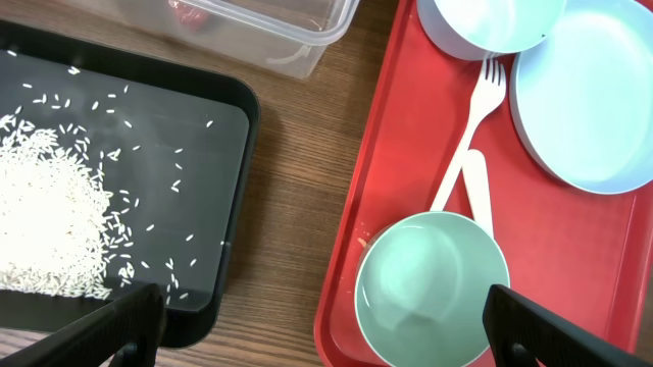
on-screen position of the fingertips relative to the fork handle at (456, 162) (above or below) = below
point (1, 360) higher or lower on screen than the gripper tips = lower
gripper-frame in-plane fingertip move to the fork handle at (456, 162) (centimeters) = right 11.3; down 3.7
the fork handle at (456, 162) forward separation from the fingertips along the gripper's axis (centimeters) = 19.7
